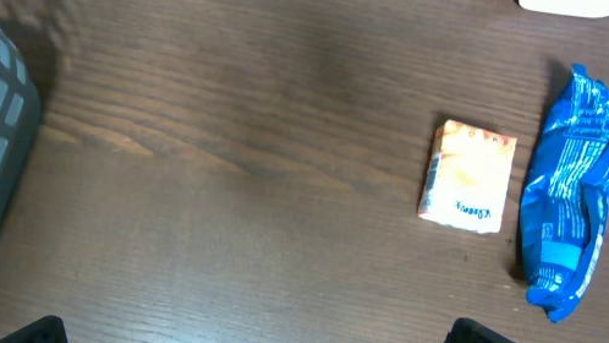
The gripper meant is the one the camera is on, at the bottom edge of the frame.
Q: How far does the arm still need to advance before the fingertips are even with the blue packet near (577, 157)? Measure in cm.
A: Counting only the direction the gripper points, the blue packet near (577, 157) is ahead of the jaw tips by 21.4cm.
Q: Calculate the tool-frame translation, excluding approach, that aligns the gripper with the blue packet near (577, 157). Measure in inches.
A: The in-plane displacement from the gripper axis to the blue packet near (577, 157) amounts to 9.7in to the right and 1.2in down.
